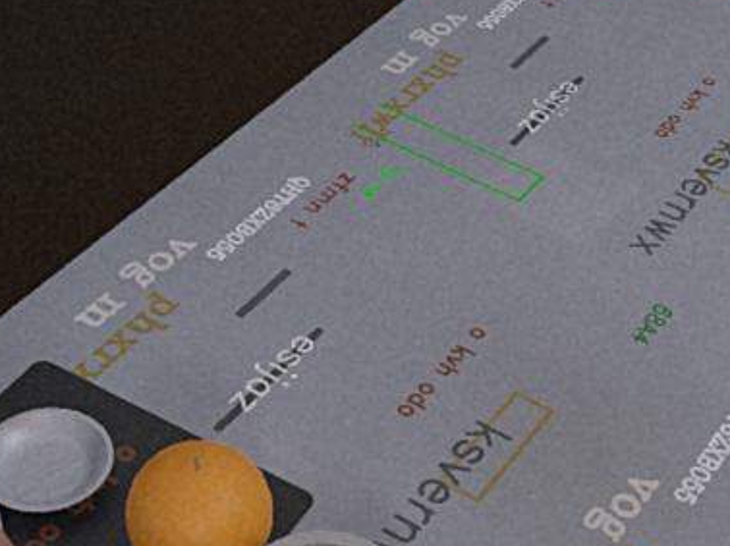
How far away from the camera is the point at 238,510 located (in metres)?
0.762

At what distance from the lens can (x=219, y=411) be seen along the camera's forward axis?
35.15 inches

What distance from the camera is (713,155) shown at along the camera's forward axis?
1.098 metres

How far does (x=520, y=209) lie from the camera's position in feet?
3.423

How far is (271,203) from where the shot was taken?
1.036 m

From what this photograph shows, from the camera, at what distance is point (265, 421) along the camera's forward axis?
2.916 ft

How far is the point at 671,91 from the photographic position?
1154mm

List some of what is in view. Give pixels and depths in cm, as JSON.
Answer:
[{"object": "bowl", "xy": [47, 460], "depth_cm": 85.4}]
